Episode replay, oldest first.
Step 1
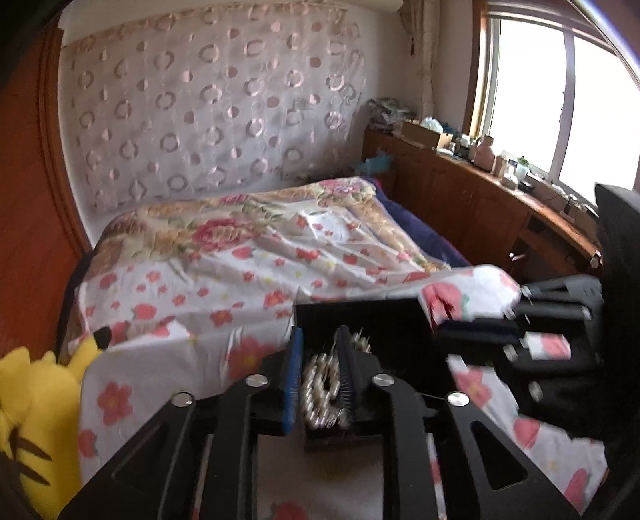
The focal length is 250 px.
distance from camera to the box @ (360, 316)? Its depth is about 235mm.
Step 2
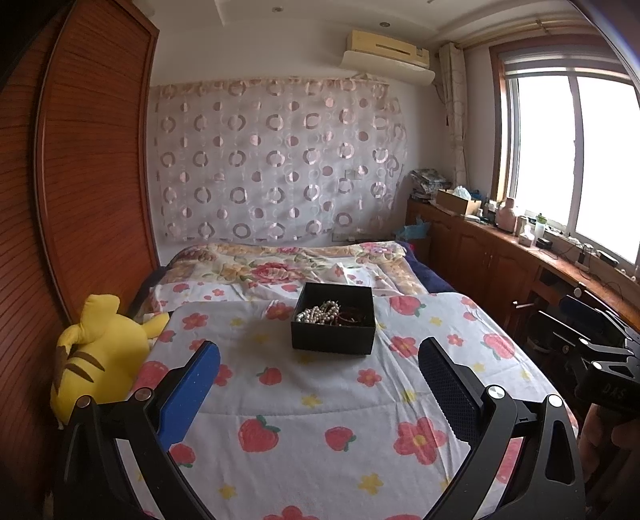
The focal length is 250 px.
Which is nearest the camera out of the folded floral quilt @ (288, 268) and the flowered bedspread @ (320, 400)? The flowered bedspread, it seems.
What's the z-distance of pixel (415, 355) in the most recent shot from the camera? Approximately 371mm.
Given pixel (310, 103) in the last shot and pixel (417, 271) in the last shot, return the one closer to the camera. The nearer one is pixel (417, 271) in the last shot.
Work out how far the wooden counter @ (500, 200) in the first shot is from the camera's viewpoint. Close to 1026mm.
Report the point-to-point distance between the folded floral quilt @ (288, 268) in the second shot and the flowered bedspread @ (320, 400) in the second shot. It comes to 1015mm.
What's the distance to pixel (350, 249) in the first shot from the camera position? It's roughly 839mm from the lens.
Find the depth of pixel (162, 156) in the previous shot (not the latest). The camera is 1350mm from pixel (162, 156) in the previous shot (not the latest).
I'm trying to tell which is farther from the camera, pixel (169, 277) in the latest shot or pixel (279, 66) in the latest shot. Pixel (279, 66) in the latest shot is further away.
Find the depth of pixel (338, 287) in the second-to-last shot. 676mm or so.
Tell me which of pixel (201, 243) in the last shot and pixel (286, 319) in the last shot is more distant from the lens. Pixel (201, 243) in the last shot is further away.
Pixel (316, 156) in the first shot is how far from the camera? The camera is 1854mm from pixel (316, 156) in the first shot.
